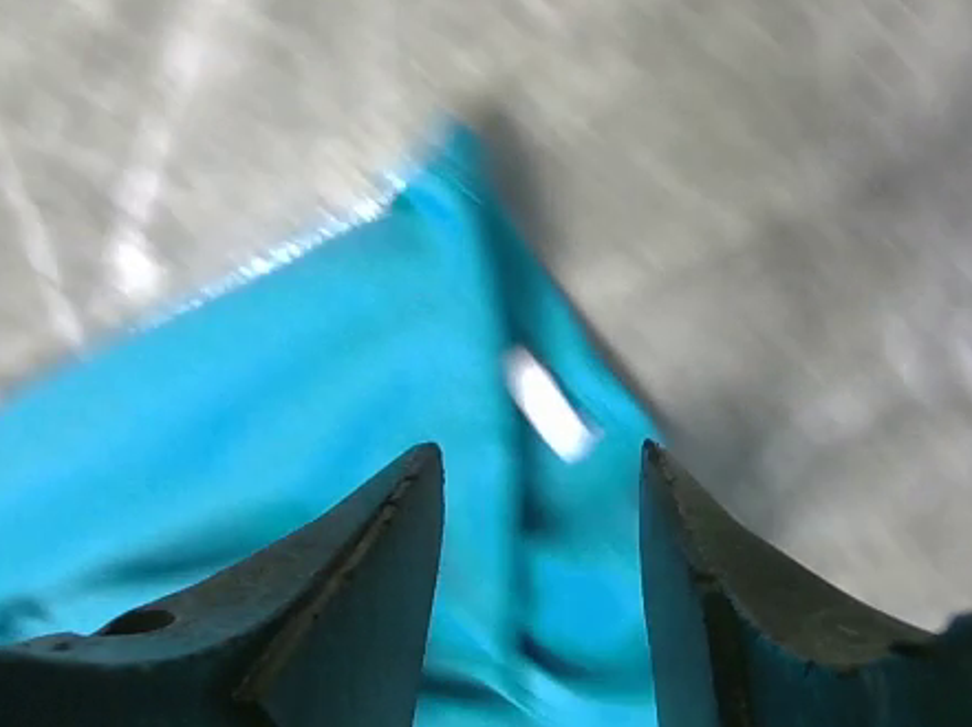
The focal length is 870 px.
1. To get my fingers lined up with the cloth at column 206, row 435, which way and how far do I move sideways?
1. 9cm to the left
2. 9cm to the right
1
2. Along the gripper's pointing direction, how far is the fingertip plane from the cloth at column 206, row 435?
1. 19cm
2. 10cm
3. 5cm
3
